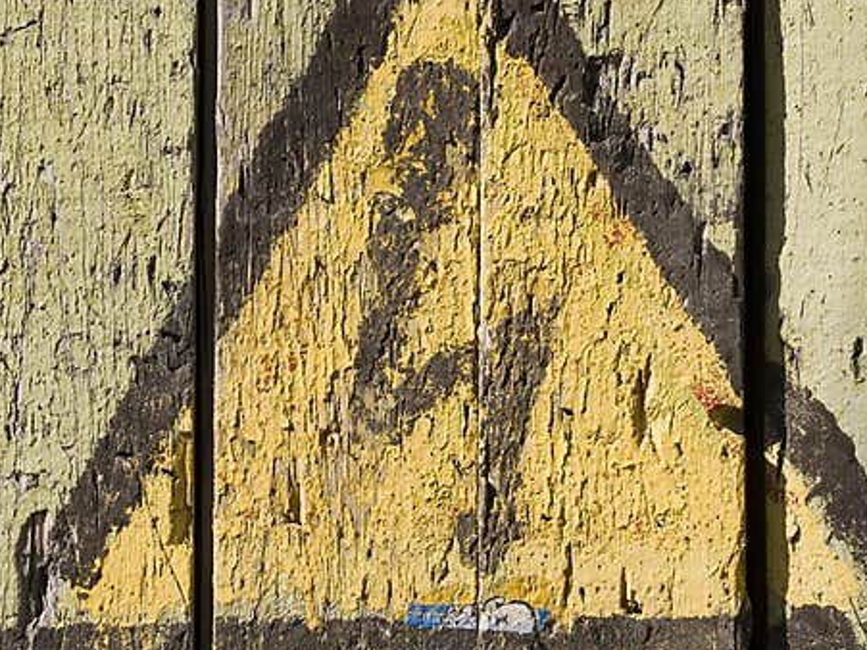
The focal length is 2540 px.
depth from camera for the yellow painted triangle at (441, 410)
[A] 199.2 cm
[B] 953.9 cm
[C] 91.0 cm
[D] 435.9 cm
C
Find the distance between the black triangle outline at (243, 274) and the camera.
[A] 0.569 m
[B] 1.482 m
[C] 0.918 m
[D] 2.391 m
C
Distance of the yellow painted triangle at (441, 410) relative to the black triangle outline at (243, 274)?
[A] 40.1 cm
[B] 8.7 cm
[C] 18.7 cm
B
